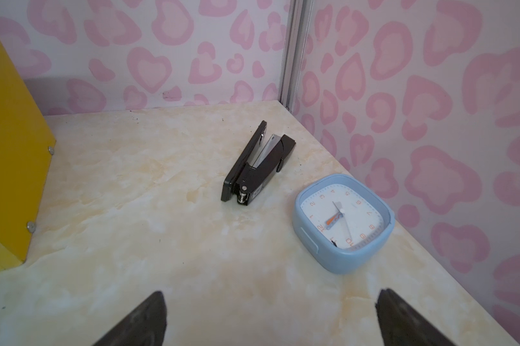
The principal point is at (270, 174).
Where would the light-blue square clock be in the camera's coordinate system (x right, y down, z forward)? Give x, y, z in inches.
Answer:
(2.9, 1.5, 8.8)
Provide the 3D position vector of the black stapler in the camera's frame, axes x right, y down, z forward, in inches.
Answer:
(-1.0, -0.2, 10.7)
